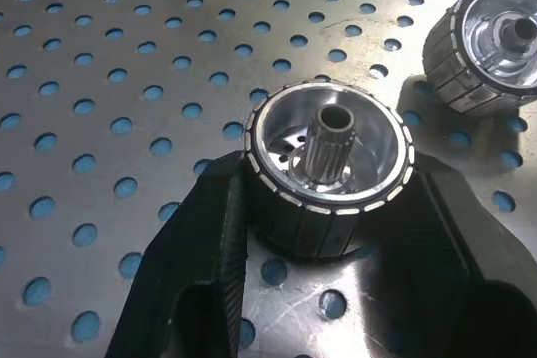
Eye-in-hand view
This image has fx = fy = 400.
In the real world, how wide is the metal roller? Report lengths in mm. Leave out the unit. 37
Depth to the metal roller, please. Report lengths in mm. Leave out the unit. 89
